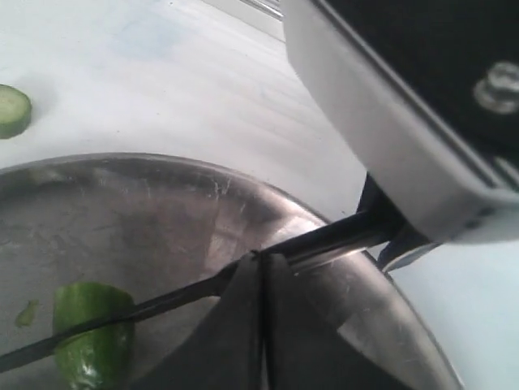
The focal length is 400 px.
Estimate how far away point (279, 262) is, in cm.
10.8
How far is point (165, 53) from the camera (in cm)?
27.0
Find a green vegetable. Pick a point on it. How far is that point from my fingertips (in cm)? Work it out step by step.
Where the fingertips would meet: at (263, 283), depth ≈ 12.0 cm
Green vegetable: at (15, 103), depth ≈ 19.8 cm
Forward = object depth - fingertip depth = 19.8 - 12.0 = 7.8 cm
Right of the fingertips ≈ -12.1 cm
Down from the fingertips ≈ -6.8 cm
Straight-line distance = √(forward² + right² + down²) = √(7.8² + (-12.1)² + (-6.8)²) = 15.9 cm
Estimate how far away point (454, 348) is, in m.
0.19
